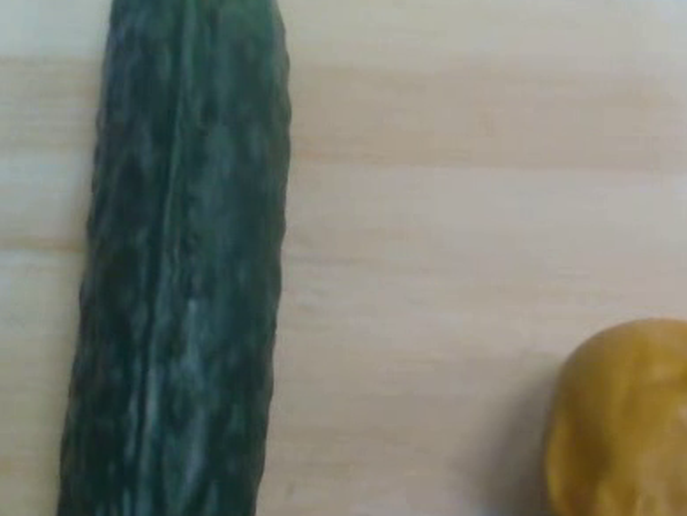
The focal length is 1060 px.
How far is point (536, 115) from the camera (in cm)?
26.1
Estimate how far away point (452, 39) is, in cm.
26.4
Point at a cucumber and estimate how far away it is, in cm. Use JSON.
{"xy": [179, 294], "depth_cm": 21.3}
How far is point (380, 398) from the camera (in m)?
0.247
